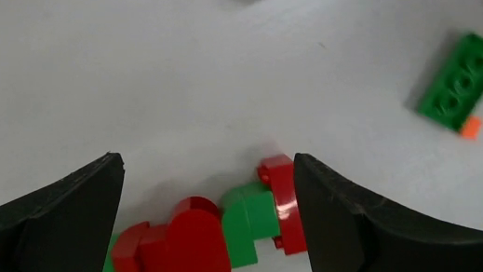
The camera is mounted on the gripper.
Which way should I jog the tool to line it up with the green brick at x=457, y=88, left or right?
Right
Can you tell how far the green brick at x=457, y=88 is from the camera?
24.8 cm
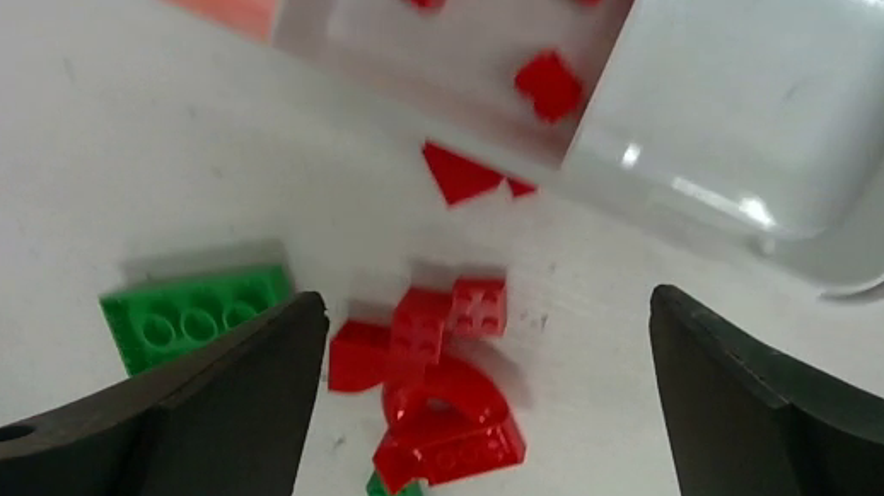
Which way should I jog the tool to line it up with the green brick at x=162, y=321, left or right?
Left
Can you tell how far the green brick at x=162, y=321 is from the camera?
22.7 cm
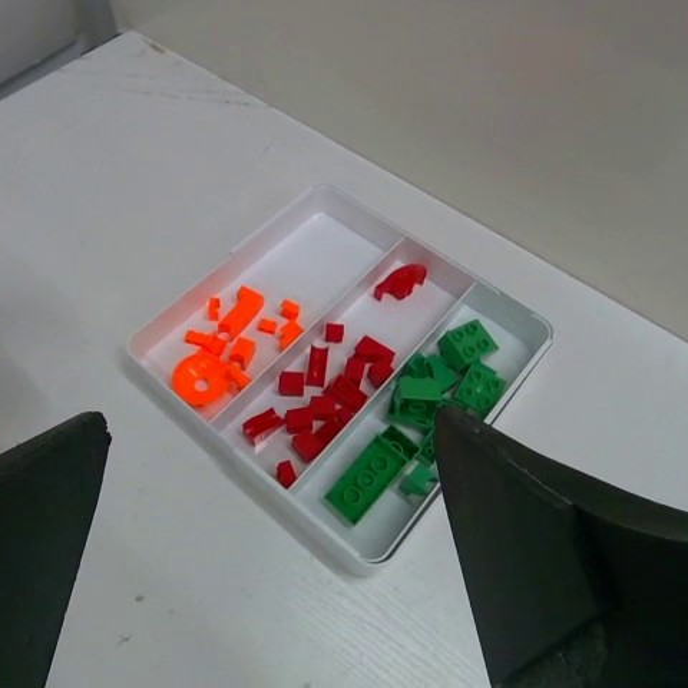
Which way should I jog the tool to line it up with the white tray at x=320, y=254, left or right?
Right
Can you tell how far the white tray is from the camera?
56.5 cm
